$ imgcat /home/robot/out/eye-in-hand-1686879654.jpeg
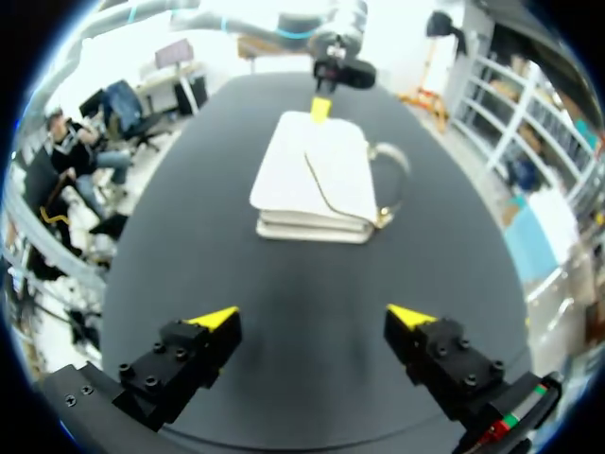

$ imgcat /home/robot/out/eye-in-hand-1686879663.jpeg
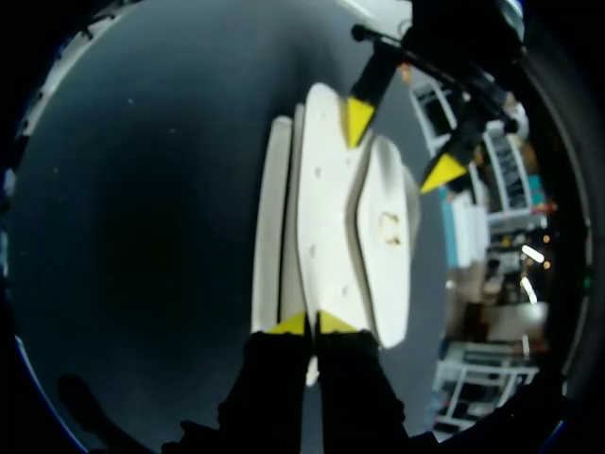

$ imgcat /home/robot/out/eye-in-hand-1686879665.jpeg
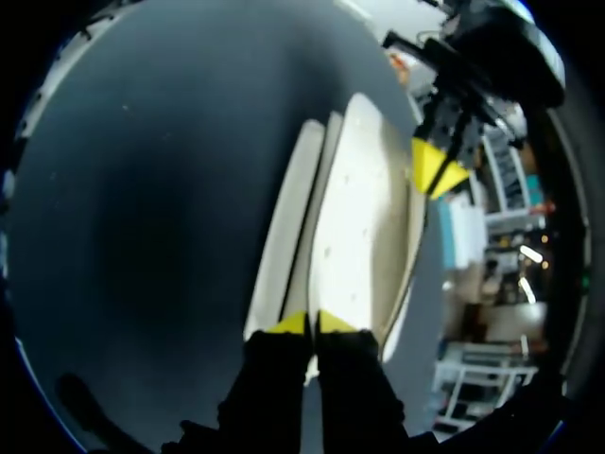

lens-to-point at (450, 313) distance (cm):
277.2
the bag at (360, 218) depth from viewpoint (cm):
14.7
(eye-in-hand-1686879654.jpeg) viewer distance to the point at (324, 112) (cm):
26.1
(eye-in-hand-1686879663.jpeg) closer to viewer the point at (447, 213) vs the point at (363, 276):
point at (363, 276)
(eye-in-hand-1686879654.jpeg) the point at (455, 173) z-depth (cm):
35.0
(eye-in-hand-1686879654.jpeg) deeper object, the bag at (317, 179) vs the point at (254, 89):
point at (254, 89)
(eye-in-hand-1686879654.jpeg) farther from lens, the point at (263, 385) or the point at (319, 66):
point at (319, 66)
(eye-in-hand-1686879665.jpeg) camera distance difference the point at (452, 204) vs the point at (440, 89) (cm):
121.5
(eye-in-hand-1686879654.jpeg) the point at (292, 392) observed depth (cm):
14.6
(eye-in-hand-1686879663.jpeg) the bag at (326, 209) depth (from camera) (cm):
12.7
